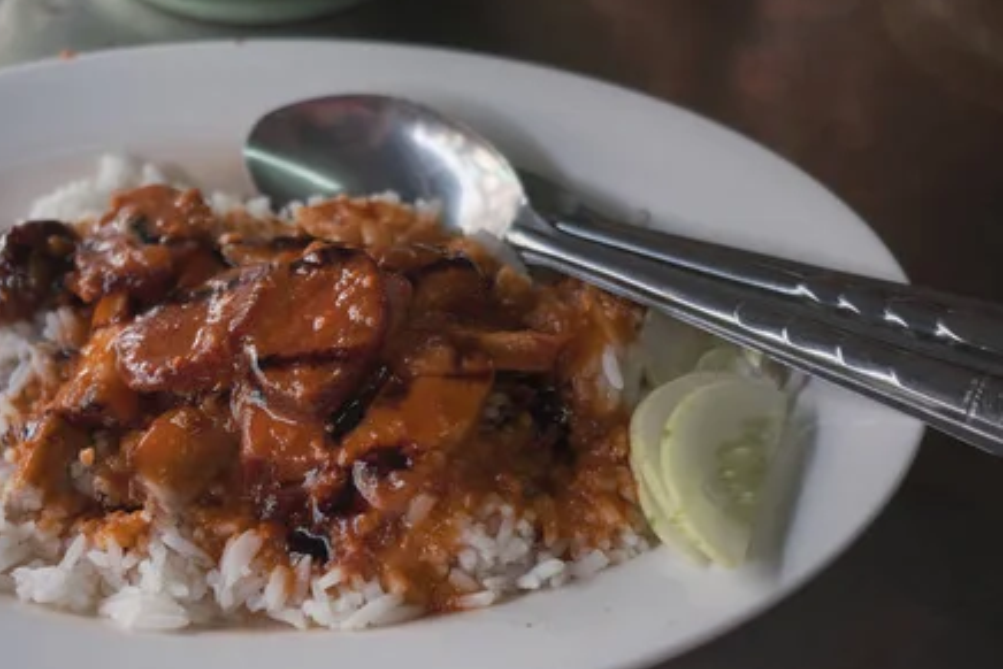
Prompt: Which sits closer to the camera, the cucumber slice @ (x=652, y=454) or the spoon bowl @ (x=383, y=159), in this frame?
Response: cucumber slice

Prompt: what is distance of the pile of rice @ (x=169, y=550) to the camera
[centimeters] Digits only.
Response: 44.3

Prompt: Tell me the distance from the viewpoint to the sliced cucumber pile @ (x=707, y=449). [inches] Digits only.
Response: 17.1

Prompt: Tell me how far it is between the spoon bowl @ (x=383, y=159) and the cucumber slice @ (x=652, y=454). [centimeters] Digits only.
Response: 12.8

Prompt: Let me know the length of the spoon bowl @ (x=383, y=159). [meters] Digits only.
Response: 0.067

